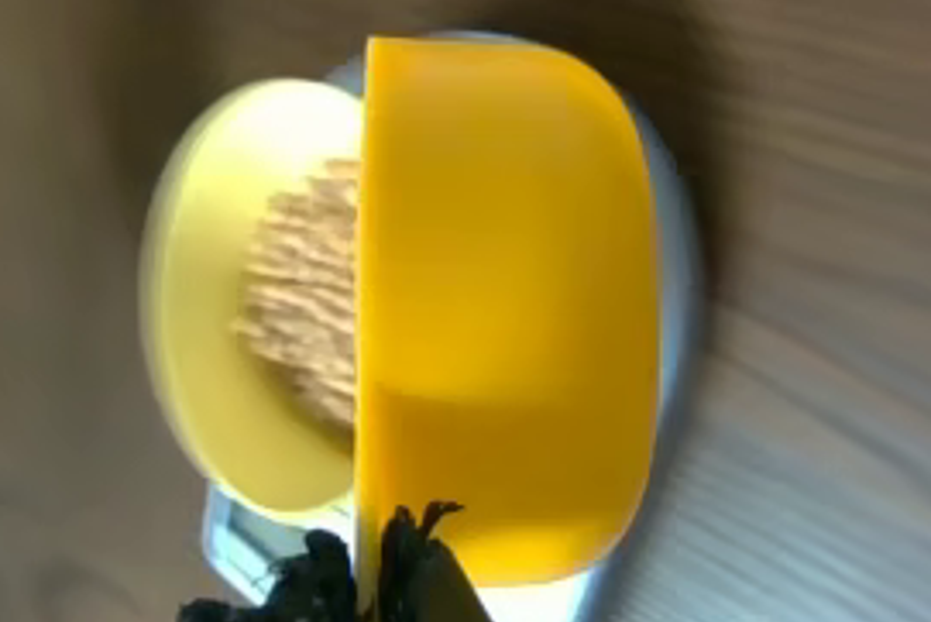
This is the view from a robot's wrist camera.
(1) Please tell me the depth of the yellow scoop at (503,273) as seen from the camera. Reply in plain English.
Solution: The yellow scoop at (503,273) lies at roughly 11.4 cm from the camera.
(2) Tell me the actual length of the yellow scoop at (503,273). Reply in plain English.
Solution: The object referred to as the yellow scoop at (503,273) is roughly 5.9 cm long.
